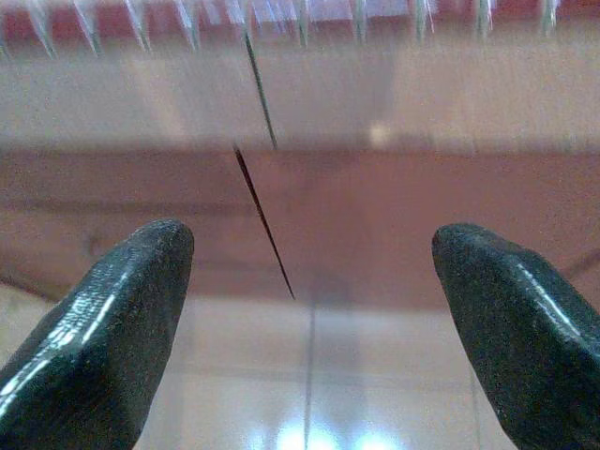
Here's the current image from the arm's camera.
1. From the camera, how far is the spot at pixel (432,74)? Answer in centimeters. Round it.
14 cm
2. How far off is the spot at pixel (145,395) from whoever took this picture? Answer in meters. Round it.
0.07 m
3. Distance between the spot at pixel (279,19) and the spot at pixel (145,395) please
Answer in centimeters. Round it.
12 cm
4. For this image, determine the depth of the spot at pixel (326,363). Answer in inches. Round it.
28 in
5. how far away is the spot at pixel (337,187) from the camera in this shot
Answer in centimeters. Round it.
32 cm
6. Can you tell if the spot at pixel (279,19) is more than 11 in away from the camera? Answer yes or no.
no
